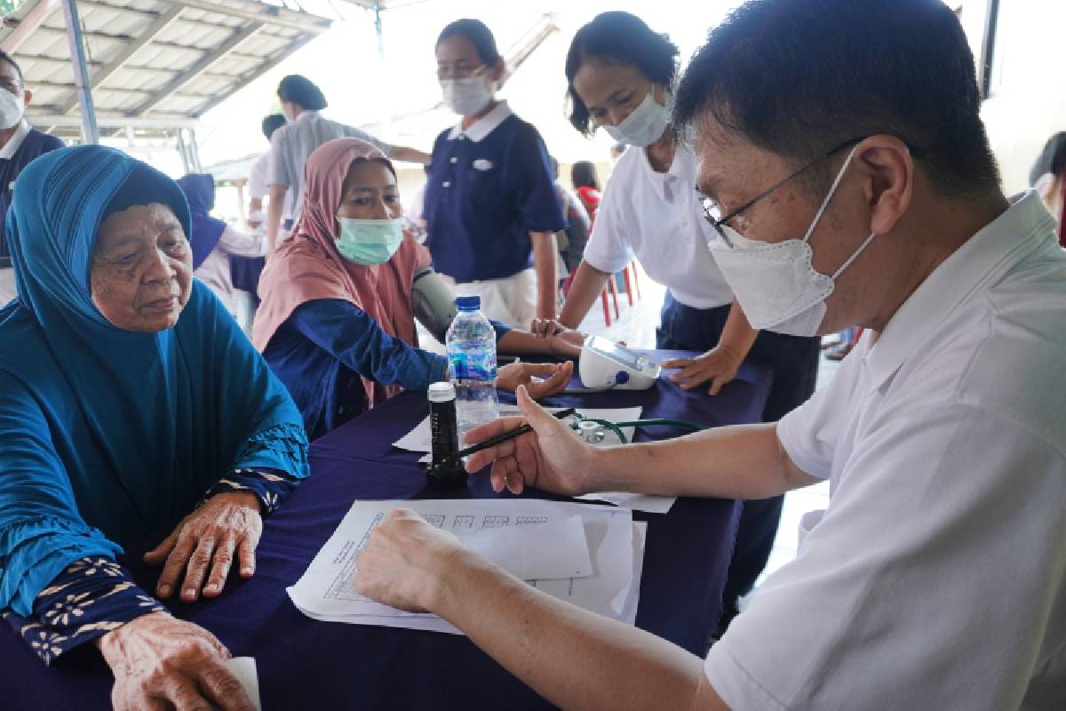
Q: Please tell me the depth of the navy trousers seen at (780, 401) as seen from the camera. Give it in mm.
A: 1212
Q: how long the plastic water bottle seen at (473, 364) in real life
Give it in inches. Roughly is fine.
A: 8
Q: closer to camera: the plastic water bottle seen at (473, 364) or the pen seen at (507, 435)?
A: pen
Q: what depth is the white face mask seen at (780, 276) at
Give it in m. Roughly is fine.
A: 0.55
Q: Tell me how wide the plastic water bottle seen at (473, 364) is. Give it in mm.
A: 63
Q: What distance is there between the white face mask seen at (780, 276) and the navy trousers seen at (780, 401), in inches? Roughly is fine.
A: 28
